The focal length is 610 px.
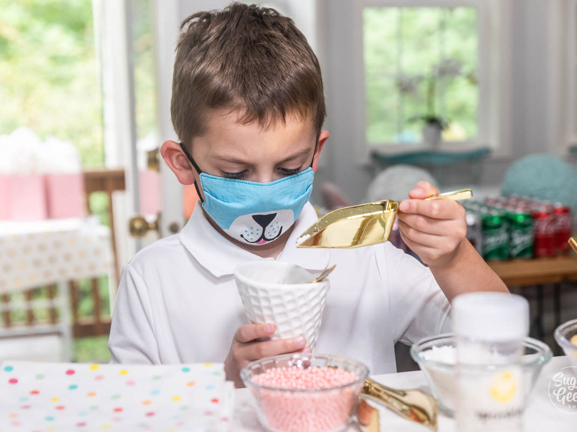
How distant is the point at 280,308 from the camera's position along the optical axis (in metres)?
0.58

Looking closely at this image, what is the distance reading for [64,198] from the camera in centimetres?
315

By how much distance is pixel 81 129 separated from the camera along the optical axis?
6081mm

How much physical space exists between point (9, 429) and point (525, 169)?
214 cm

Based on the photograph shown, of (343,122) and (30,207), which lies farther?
(343,122)

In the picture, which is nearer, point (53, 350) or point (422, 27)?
point (53, 350)

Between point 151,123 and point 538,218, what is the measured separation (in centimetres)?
127

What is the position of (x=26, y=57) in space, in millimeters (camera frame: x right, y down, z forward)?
(-2533, -1536, 5910)

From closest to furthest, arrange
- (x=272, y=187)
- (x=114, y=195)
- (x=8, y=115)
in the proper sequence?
(x=272, y=187) < (x=114, y=195) < (x=8, y=115)

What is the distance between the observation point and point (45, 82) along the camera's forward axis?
596 cm

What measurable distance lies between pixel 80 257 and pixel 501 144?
120 inches

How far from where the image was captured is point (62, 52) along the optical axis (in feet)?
19.5

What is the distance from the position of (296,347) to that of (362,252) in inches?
14.0

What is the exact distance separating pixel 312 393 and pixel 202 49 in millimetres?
498

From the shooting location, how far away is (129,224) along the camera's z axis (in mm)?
1406

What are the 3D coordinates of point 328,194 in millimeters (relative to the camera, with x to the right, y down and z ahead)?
(166, -89, 2539)

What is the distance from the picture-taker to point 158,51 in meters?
1.25

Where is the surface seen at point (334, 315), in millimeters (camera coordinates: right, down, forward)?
(66, 144, 880)

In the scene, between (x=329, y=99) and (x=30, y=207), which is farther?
(x=329, y=99)

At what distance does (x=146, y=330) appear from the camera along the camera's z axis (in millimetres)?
823

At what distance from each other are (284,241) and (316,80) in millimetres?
239

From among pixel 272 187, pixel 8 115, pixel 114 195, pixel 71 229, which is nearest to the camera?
pixel 272 187

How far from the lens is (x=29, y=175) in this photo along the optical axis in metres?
3.13
